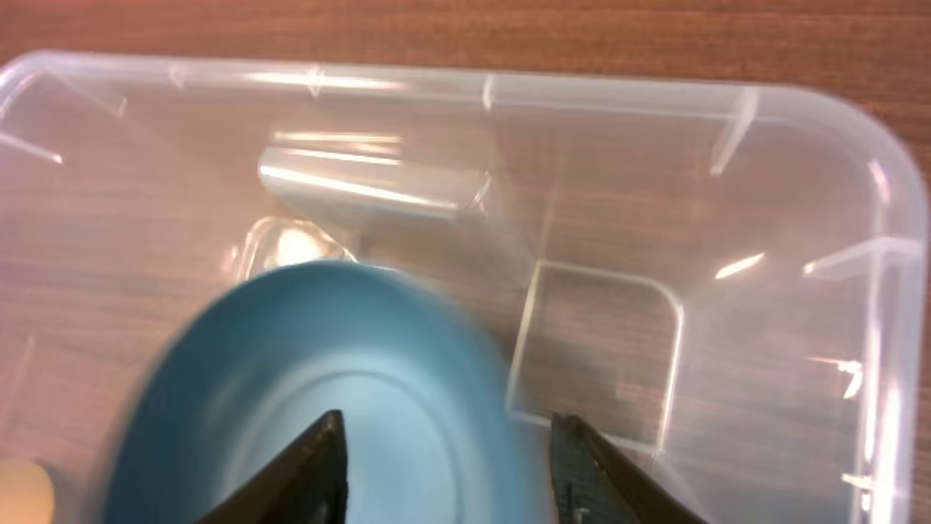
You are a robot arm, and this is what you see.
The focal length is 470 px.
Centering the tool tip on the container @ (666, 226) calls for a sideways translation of 84 mm right.
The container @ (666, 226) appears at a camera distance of 193 mm.
